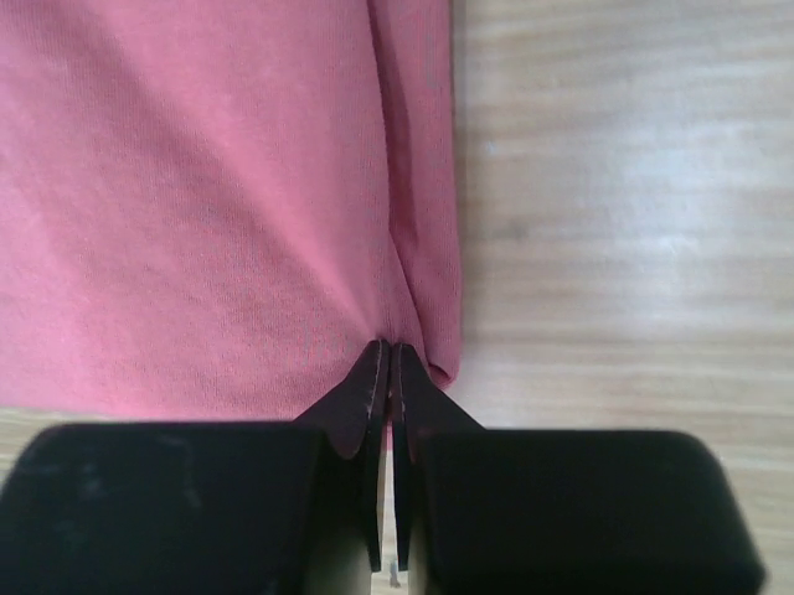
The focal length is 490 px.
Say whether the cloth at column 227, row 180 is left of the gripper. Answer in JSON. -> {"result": true}
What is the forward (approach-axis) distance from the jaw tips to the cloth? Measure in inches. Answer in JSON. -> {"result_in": 1.4}
